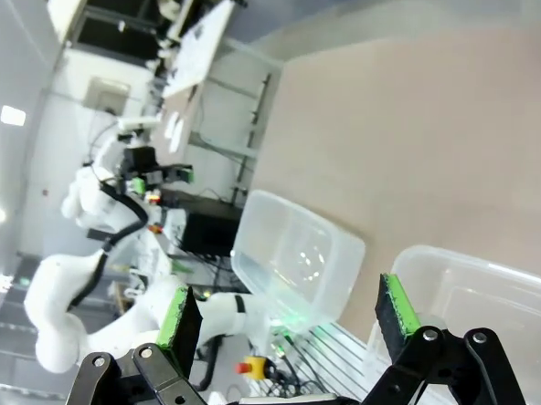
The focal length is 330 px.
(1) How far is the basket at 478,286 from where the picture was taken?
Solution: About 0.39 m.
(2) nearer the camera? point 432,305 or point 186,247
Solution: Point 432,305.
(3) Please tell me the depth of point 148,78 as seen from the camera.
Solution: About 4.33 m.
(4) How far is the basket at 478,286 from point 7,191?
Solution: About 4.48 m.
(5) How far from the camera would you say point 7,191 is?
Solution: About 3.16 m.
(6) In this picture, how far from the camera is point 102,119?
Solution: About 4.19 m.
(7) Out of point 537,208 and point 149,36, which is closer in?
Solution: Point 537,208.
